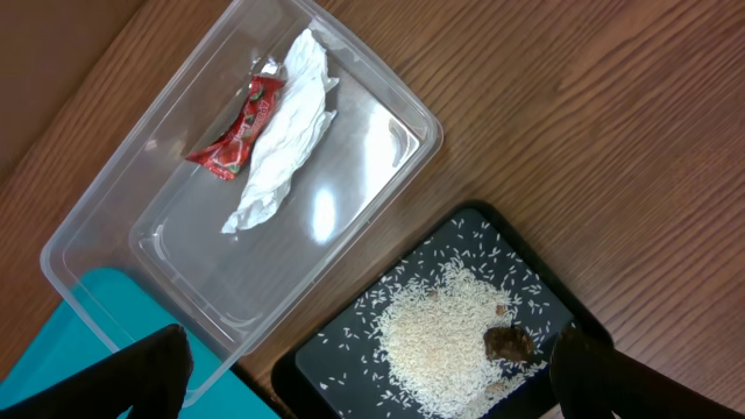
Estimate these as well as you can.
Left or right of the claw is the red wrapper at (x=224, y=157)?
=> Easy: left.
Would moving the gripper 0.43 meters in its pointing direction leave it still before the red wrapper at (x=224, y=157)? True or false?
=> False.
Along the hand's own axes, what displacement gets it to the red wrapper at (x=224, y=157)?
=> You'd move 0.146 meters to the left, 0.038 meters down and 0.287 meters forward.
